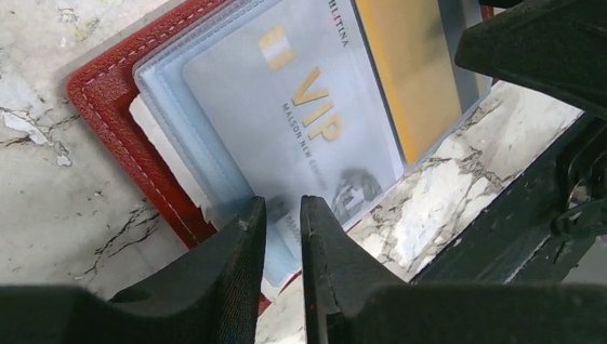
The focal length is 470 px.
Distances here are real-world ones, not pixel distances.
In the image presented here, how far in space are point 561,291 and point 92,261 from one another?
0.124m

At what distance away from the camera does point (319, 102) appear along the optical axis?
0.147 metres

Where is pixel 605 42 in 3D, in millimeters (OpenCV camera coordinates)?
(85, -36, 128)

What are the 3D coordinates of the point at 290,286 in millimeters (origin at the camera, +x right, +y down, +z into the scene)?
(-5, 43, 181)

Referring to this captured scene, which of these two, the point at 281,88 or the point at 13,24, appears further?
the point at 281,88

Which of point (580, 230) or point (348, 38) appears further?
point (580, 230)

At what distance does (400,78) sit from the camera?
0.166 metres

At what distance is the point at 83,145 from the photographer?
4.69 inches

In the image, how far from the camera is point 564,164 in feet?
0.948

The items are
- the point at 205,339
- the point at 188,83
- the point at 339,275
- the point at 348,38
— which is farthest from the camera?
the point at 348,38

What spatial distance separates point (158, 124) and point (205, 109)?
0.013 m

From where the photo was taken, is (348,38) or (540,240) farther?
(540,240)

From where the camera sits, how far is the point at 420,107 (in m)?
0.177

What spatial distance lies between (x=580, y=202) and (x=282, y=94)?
0.850 feet

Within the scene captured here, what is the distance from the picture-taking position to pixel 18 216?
115 mm

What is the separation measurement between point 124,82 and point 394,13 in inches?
3.54

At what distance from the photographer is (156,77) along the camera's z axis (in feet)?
0.380

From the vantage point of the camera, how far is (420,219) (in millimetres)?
221

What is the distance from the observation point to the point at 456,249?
0.250 metres

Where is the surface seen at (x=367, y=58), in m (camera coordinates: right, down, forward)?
(0.021, -0.038, 0.154)

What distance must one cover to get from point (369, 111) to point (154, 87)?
75mm

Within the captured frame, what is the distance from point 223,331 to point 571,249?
33.8 cm

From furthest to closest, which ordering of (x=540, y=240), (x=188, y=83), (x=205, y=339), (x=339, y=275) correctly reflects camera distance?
(x=540, y=240)
(x=188, y=83)
(x=339, y=275)
(x=205, y=339)
